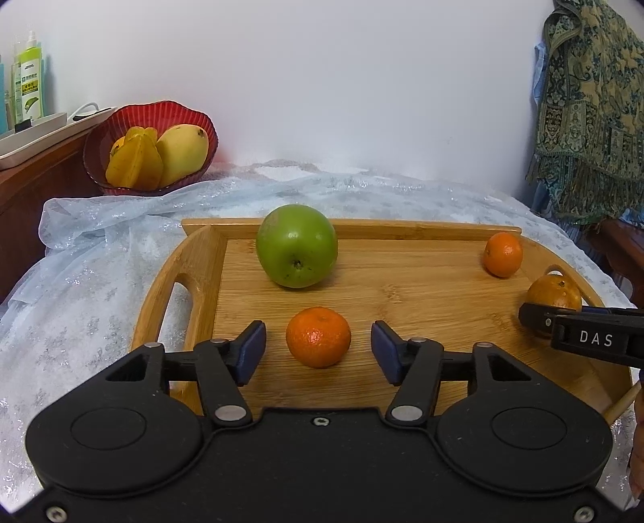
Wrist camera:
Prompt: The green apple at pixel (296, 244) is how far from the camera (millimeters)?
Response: 194 mm or so.

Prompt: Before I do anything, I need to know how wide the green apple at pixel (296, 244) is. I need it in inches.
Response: Looks like 2 in.

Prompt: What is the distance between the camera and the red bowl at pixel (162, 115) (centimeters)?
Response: Somewhere near 43 cm.

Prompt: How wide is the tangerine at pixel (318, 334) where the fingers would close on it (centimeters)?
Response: Maybe 4 cm.

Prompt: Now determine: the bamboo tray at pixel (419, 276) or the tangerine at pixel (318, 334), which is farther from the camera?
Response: The bamboo tray is further away.

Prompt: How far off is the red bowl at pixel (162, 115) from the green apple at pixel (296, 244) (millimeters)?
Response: Around 417 mm, point to point.

